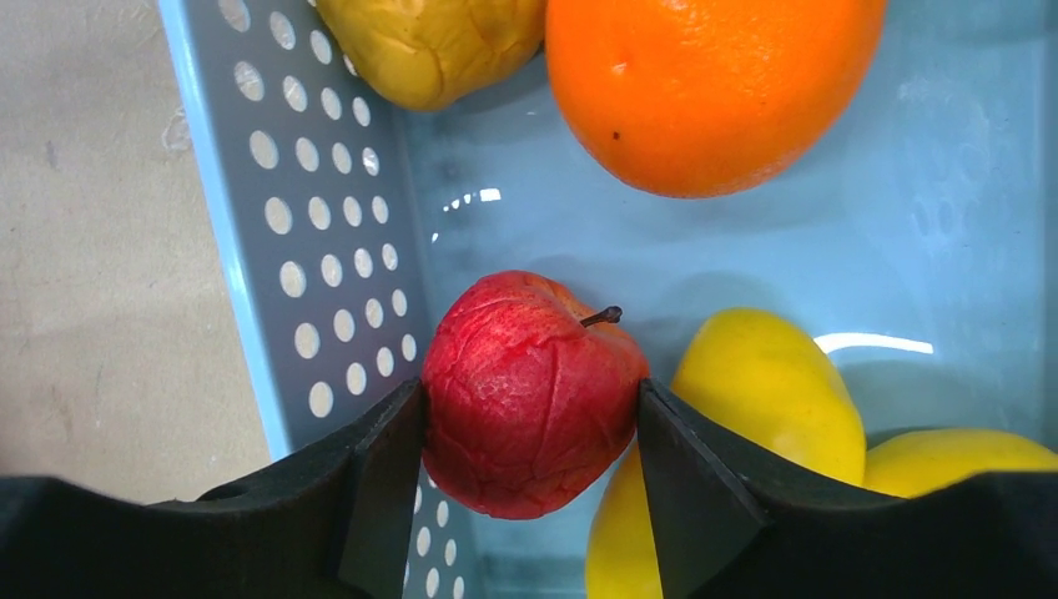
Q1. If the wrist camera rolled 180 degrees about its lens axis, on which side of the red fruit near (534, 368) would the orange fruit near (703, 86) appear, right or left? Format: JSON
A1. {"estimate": "left"}

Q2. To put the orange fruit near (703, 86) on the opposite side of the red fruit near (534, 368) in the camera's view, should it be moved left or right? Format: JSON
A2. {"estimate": "left"}

